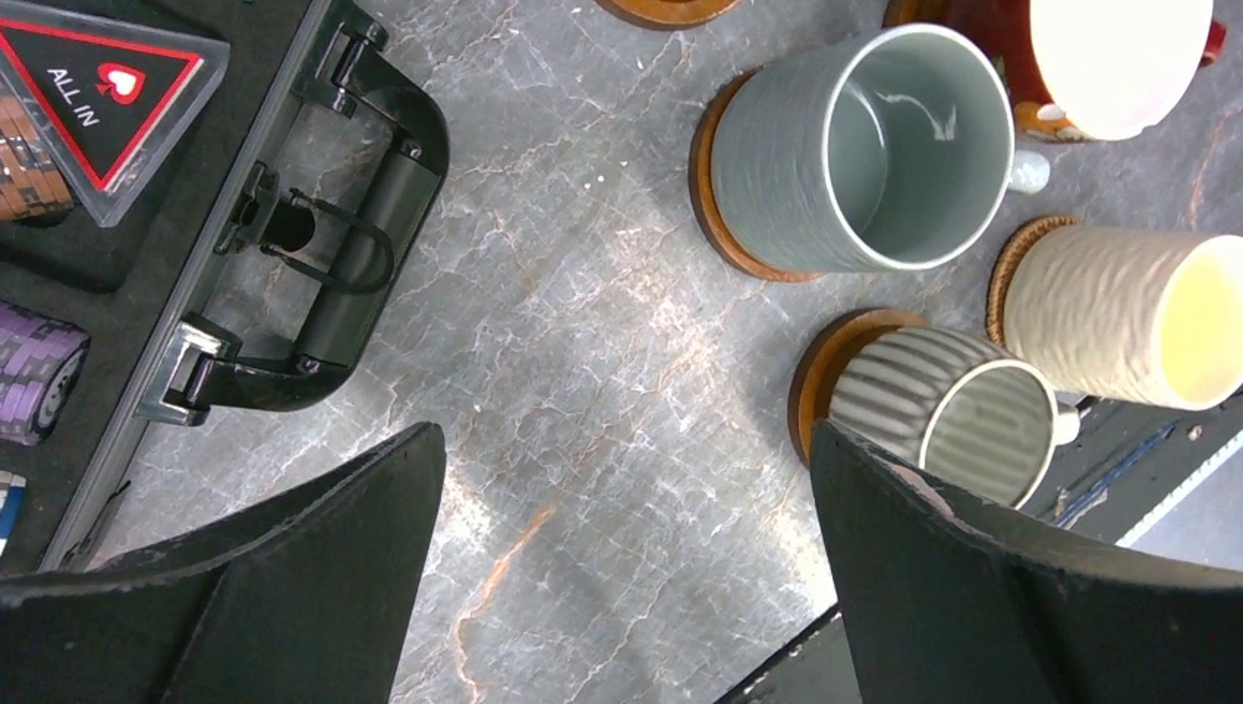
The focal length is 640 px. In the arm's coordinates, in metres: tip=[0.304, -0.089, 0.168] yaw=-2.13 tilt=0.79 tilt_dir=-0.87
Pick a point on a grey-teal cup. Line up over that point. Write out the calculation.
Grey-teal cup: pixel (865, 140)
Where the gripper would land: (526, 347)
Gap right in the picture: about 0.173 m
Gap up in the picture: about 0.101 m
Picture right, in the arm's axes = (cos(yaw), sin(yaw)) = (cos(-2.13), sin(-2.13)) = (-0.531, -0.848)
Picture up, in the arm's axes = (-sin(yaw), cos(yaw)) = (0.848, -0.531)
Move = gap right * picture right + gap up * picture up = 0.173 * (-0.531, -0.848) + 0.101 * (0.848, -0.531) = (-0.006, -0.200) m
Target = tip + move = (0.304, -0.089) + (-0.006, -0.200) = (0.298, -0.289) m
Distance to move = sqrt((-0.006)^2 + (-0.200)^2) = 0.200 m
Lined up before moving (within 0.02 m)? 0.200 >= 0.02, so no
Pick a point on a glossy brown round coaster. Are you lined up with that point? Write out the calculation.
Glossy brown round coaster: pixel (743, 263)
Where the gripper would land: (526, 347)
Gap right in the picture: about 0.109 m
Gap up in the picture: about 0.039 m
Picture right, in the arm's axes = (cos(yaw), sin(yaw)) = (cos(-2.13), sin(-2.13)) = (-0.531, -0.848)
Picture up, in the arm's axes = (-sin(yaw), cos(yaw)) = (0.848, -0.531)
Move = gap right * picture right + gap up * picture up = 0.109 * (-0.531, -0.848) + 0.039 * (0.848, -0.531) = (-0.025, -0.113) m
Target = tip + move = (0.304, -0.089) + (-0.025, -0.113) = (0.279, -0.202) m
Distance to move = sqrt((-0.025)^2 + (-0.113)^2) = 0.116 m
Lined up (within 0.02 m)? 0.116 >= 0.02, so no
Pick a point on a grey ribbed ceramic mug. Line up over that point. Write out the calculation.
Grey ribbed ceramic mug: pixel (938, 396)
Where the gripper would land: (526, 347)
Gap right in the picture: about 0.171 m
Gap up in the picture: about -0.020 m
Picture right, in the arm's axes = (cos(yaw), sin(yaw)) = (cos(-2.13), sin(-2.13)) = (-0.531, -0.848)
Picture up, in the arm's axes = (-sin(yaw), cos(yaw)) = (0.848, -0.531)
Move = gap right * picture right + gap up * picture up = 0.171 * (-0.531, -0.848) + (-0.020) * (0.848, -0.531) = (-0.108, -0.134) m
Target = tip + move = (0.304, -0.089) + (-0.108, -0.134) = (0.196, -0.223) m
Distance to move = sqrt((-0.108)^2 + (-0.134)^2) = 0.172 m
Lined up before moving (within 0.02 m)? 0.172 >= 0.02, so no
